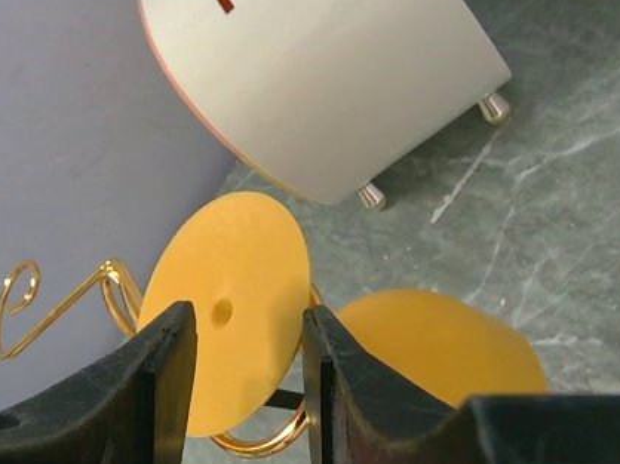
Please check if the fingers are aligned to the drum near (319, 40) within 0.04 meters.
no
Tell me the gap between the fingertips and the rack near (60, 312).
Around 0.160 meters, I'd say.
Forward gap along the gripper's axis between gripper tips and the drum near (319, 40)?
0.232 meters along the approach axis.
